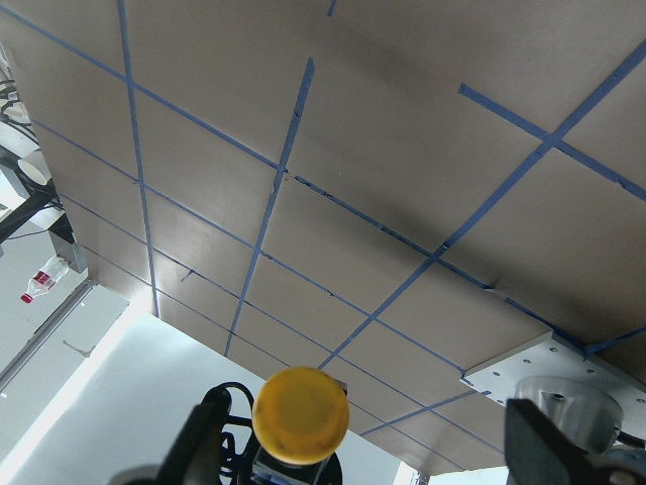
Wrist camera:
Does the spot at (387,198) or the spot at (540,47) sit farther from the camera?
The spot at (387,198)
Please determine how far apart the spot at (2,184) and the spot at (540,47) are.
Roughly 1.297 metres
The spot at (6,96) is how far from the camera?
Roughly 0.862 metres
